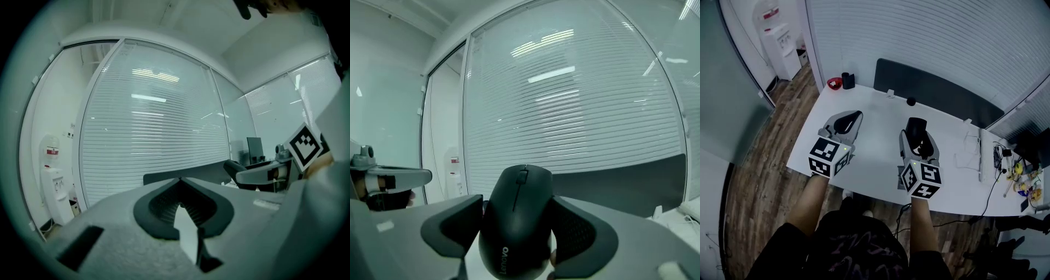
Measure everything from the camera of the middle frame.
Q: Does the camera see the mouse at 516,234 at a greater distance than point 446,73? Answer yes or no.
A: No.
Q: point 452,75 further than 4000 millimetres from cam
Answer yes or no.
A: No.
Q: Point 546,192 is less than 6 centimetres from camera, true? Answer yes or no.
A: No.
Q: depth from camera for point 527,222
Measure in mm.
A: Relative to the camera, point 527,222 sits at a depth of 82 millimetres.
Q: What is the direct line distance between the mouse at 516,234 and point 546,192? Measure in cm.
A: Between the mouse at 516,234 and point 546,192, the distance is 5 centimetres.
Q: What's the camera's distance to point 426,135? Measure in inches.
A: Seen from the camera, point 426,135 lies at a depth of 52 inches.
